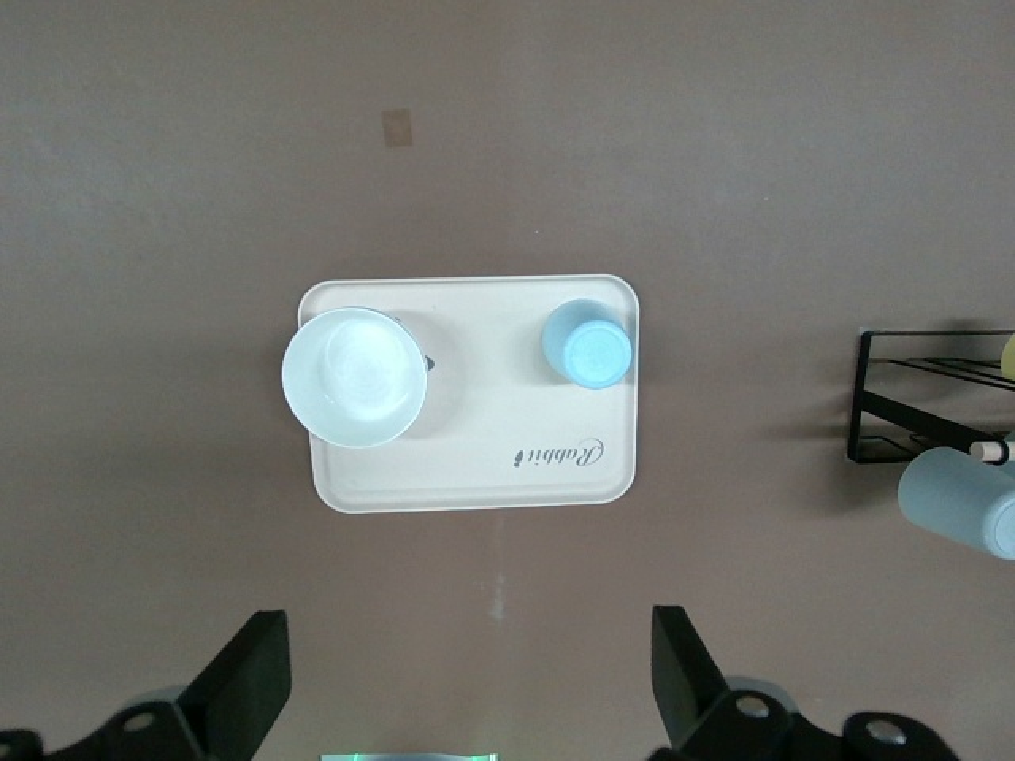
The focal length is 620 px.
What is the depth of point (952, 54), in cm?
53.3
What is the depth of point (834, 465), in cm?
61.3
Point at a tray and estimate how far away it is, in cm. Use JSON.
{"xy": [505, 435], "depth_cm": 58.7}
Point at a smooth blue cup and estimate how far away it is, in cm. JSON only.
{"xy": [587, 344], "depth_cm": 47.3}
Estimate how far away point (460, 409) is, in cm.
58.0
